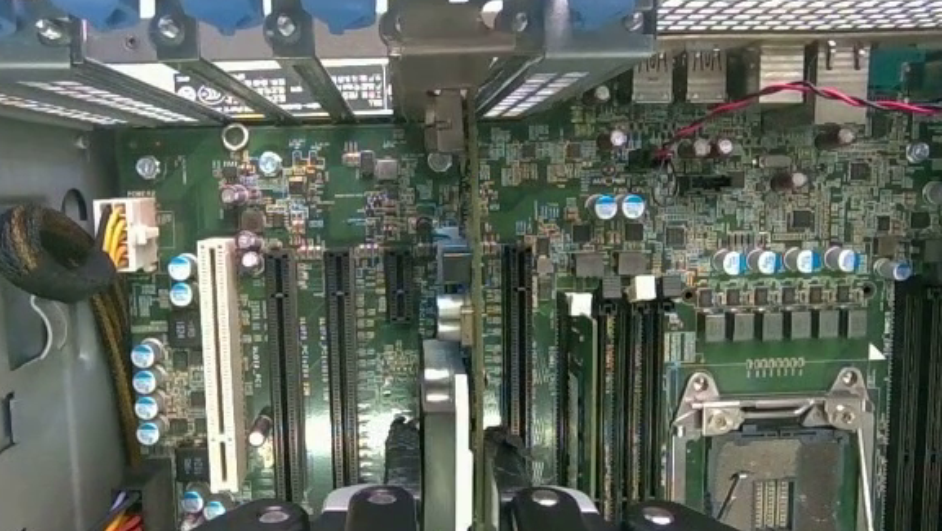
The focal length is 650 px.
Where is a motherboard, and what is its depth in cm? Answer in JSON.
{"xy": [678, 337], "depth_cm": 23.0}
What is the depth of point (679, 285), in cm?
21.4
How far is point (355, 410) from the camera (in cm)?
22.9
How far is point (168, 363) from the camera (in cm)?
22.4
